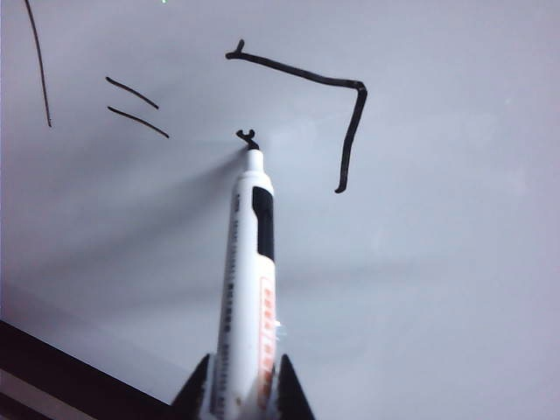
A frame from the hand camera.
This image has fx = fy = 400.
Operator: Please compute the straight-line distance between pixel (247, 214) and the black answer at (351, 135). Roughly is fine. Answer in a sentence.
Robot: Pixel (247, 214) and the black answer at (351, 135) sit about 50 mm from each other.
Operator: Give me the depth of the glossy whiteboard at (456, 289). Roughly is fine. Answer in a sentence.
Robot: The glossy whiteboard at (456, 289) sits 172 mm from the camera.
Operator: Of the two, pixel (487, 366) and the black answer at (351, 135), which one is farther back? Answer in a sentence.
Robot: Measured from the camera, the farther of pixel (487, 366) and the black answer at (351, 135) is pixel (487, 366).
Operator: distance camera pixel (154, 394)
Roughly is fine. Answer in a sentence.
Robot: The camera sees pixel (154, 394) at a depth of 365 mm.
